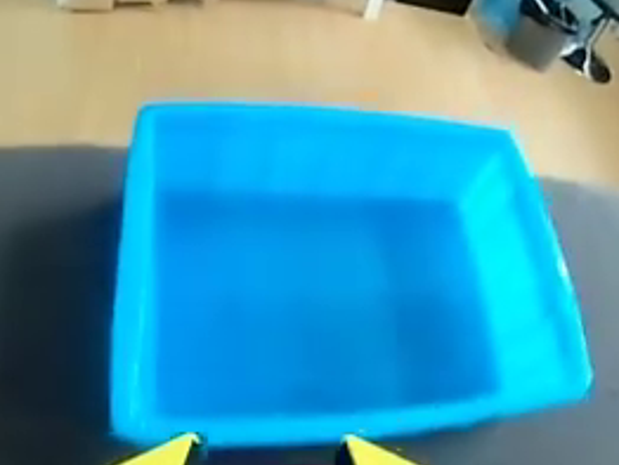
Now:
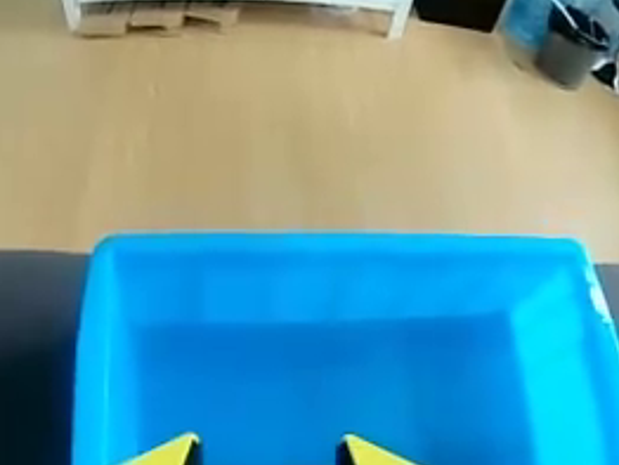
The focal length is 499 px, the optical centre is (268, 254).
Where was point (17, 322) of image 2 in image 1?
[55, 202]
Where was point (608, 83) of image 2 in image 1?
[578, 68]
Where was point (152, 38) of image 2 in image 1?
[138, 13]
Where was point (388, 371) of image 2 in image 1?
[363, 238]
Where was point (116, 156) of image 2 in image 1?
[104, 123]
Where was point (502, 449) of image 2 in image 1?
[460, 306]
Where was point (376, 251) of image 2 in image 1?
[352, 126]
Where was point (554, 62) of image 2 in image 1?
[524, 45]
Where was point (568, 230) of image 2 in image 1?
hidden
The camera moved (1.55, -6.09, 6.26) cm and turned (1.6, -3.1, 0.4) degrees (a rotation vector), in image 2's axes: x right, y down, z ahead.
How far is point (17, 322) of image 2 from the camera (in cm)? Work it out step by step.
Same point in image 1: (55, 202)
Lens distortion: too large to triangulate
Depth by eye ≈ 24.4 cm
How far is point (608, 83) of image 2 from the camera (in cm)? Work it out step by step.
Same point in image 1: (578, 68)
Lens distortion: too large to triangulate
Depth by eye ≈ 161.0 cm
